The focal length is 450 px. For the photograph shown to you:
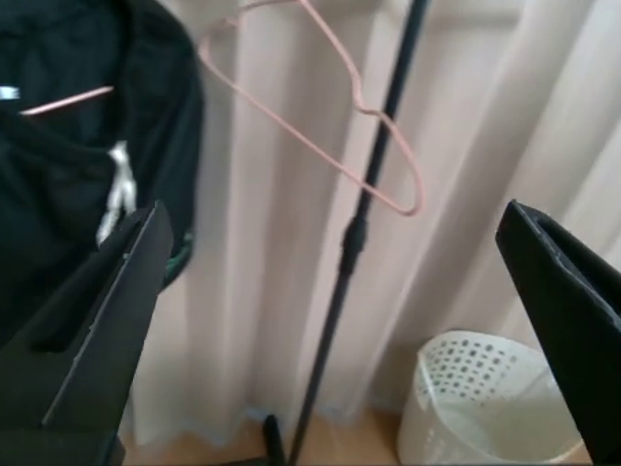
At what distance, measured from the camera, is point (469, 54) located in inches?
28.93

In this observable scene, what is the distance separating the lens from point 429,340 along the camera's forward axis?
122.5 cm

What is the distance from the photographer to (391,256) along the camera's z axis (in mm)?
989

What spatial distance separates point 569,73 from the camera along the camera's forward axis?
0.80 m

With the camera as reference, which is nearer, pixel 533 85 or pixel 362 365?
pixel 533 85

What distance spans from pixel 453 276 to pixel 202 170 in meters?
0.65

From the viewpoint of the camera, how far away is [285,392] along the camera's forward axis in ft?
3.86

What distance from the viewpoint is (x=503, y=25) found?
0.70 m

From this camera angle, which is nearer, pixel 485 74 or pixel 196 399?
pixel 485 74

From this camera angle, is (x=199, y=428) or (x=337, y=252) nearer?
(x=337, y=252)

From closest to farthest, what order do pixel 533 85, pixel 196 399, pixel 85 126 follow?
pixel 85 126
pixel 533 85
pixel 196 399

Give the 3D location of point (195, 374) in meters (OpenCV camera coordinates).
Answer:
(-0.282, 0.348, 1.089)

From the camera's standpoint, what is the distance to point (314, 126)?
770 millimetres

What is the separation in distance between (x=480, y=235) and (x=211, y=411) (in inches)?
31.28

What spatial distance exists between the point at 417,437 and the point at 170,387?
0.62 m

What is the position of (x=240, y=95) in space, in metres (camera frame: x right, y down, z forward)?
(-0.104, -0.205, 0.667)

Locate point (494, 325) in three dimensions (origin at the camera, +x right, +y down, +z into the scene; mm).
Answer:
(502, 254, 1232)

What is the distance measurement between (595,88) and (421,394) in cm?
74.0

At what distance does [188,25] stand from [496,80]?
1.680 feet

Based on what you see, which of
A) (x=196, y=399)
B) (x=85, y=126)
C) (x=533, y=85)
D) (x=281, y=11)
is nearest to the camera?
(x=85, y=126)

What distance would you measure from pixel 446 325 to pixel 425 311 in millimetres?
94

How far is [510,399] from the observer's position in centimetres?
131.3

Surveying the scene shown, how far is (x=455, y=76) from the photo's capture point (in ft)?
2.49
